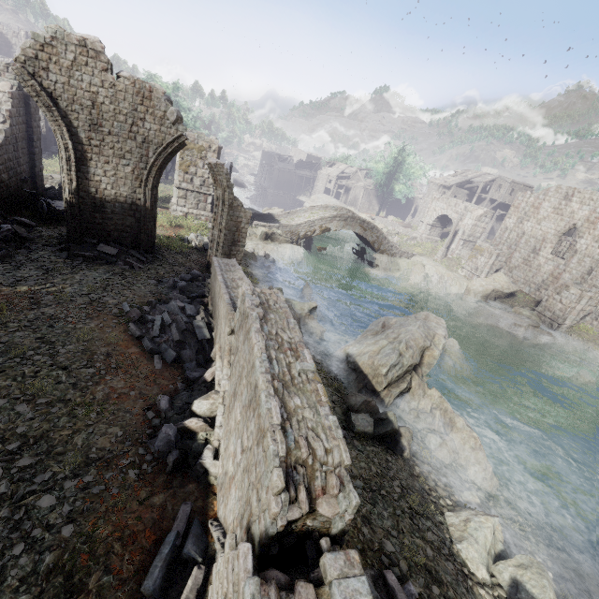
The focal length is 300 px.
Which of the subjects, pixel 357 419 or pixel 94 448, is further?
pixel 357 419

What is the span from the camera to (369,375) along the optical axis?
11281mm

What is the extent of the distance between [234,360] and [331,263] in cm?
2643

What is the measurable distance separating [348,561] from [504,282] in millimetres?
31395

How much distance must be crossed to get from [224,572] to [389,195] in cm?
6019

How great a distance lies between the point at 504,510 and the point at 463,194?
157 feet

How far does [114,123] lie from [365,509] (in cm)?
1481

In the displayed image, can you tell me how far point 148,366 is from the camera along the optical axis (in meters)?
7.64

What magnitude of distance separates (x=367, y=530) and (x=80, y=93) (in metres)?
15.6

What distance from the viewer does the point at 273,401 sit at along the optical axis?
3473 millimetres

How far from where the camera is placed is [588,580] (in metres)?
7.91

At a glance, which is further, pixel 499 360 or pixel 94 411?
pixel 499 360

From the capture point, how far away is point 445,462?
9.68 metres

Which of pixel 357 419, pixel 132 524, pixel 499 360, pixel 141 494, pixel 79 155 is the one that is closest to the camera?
pixel 132 524

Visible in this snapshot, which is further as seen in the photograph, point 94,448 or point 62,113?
point 62,113

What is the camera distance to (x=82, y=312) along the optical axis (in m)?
8.89

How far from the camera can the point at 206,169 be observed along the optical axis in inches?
891

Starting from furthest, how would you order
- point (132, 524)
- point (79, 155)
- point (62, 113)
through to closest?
point (79, 155) > point (62, 113) > point (132, 524)

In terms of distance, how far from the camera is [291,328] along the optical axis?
509 centimetres

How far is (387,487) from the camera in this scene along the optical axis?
6977 millimetres

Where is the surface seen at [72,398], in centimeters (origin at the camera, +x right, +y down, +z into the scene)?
(-461, 201, 609)

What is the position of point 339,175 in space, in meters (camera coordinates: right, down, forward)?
(9.81, -30.59, 73.88)

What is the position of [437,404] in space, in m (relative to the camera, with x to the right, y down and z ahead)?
(5.23, 3.99, 11.34)
